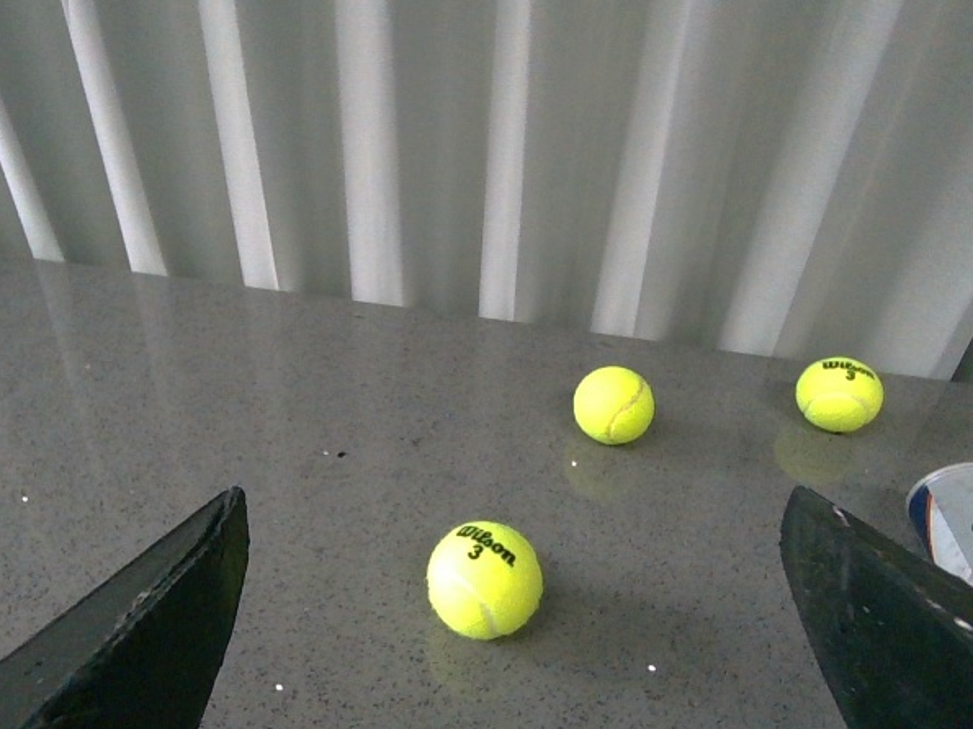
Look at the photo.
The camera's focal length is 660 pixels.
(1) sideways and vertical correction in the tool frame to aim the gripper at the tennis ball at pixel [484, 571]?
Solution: You'd move 1.1 centimetres right and 20.3 centimetres down.
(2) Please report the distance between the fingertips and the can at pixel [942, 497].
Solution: 42.7 centimetres.
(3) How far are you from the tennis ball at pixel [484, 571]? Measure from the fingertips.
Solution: I'd put it at 27.2 centimetres.
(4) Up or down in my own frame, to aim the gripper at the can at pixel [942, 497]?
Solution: Shift down.
